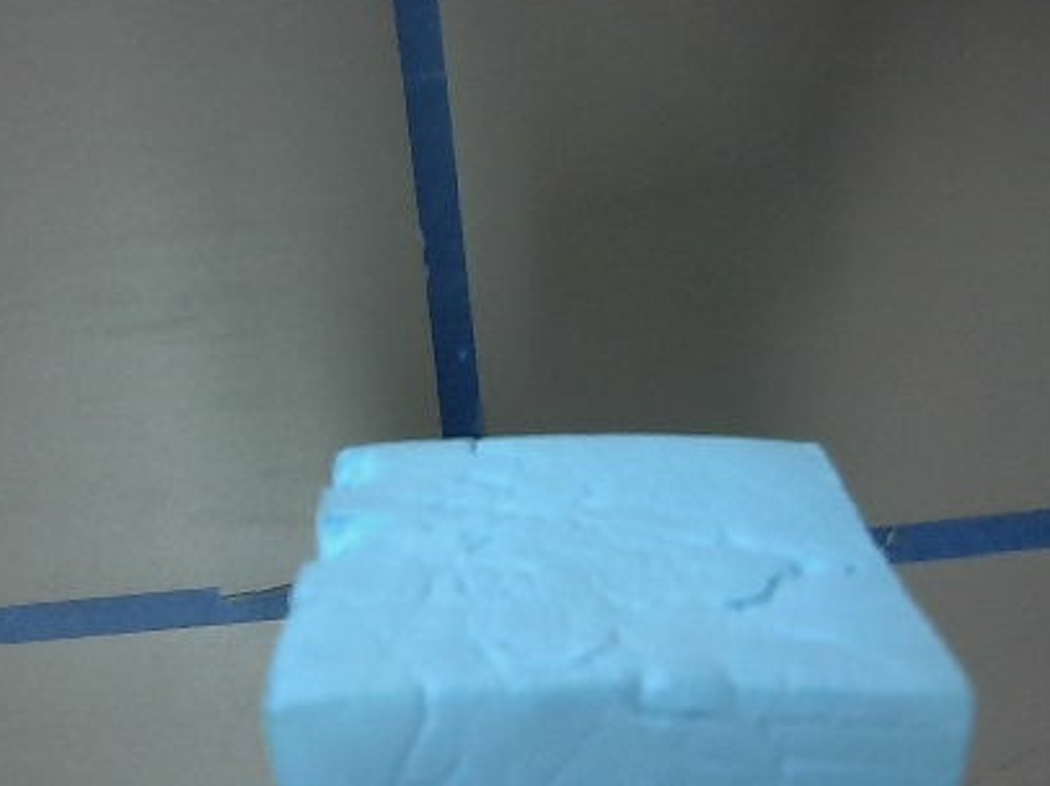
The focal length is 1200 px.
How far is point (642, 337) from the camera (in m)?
0.28
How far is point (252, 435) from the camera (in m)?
0.29
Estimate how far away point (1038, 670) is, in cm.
29.7
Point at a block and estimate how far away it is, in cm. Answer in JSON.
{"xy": [619, 709], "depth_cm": 10.7}
